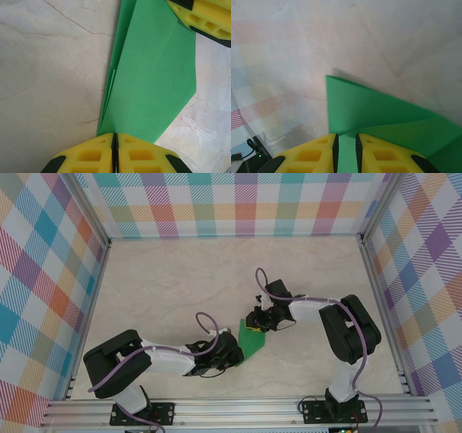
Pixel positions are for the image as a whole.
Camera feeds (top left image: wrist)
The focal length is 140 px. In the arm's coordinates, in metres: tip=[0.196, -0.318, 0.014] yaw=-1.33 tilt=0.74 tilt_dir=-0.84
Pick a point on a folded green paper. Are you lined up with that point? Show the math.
Folded green paper: at (155, 82)
Going straight down, the gripper lands at: (112, 139)
Gap right in the image ≈ 0.041 m
Gap up in the image ≈ 0.035 m
Image right, in the arm's axes = (cos(yaw), sin(yaw)) = (cos(-1.33), sin(-1.33)) = (0.238, -0.971)
Image up, in the arm's axes = (-sin(yaw), cos(yaw)) = (0.971, 0.238)
Move = gap right · image right + gap up · image up = 0.041 · (0.238, -0.971) + 0.035 · (0.971, 0.238) = (0.044, -0.031) m
Goal = tip + move = (0.196, -0.318) + (0.044, -0.031) = (0.240, -0.349) m
Length of the move = √(0.044² + (-0.031)²) = 0.054 m
Lined up (within 0.02 m)? 0.054 ≥ 0.02, so no
